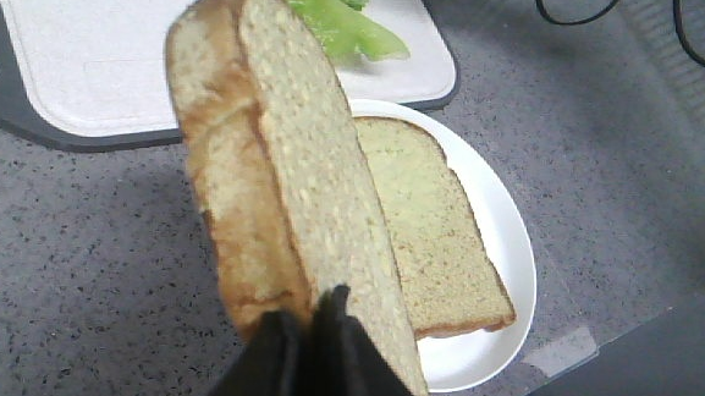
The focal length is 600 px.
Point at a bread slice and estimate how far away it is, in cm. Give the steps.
Position in the image: (455, 291)
Edges: (402, 120), (467, 331)
Apparent size = sqrt((467 - 402)^2 + (331 - 120)^2) = 221 px
Actual size: about 13.9 cm
Depth = focal length * actual size / apparent size = 600 * 13.9 / 221 = 37.7 cm
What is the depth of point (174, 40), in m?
0.12
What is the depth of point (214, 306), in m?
0.30
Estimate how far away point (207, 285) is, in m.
0.31
